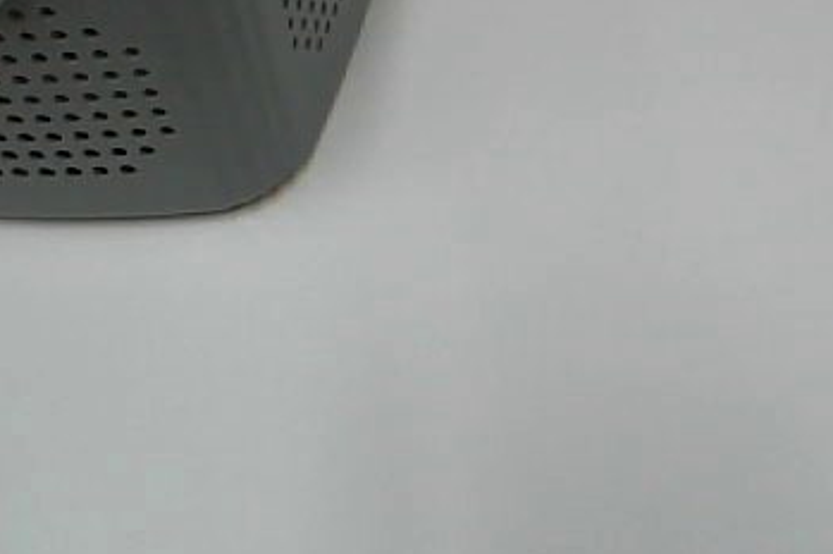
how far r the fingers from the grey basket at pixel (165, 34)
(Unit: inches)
11.4 in in a straight line.

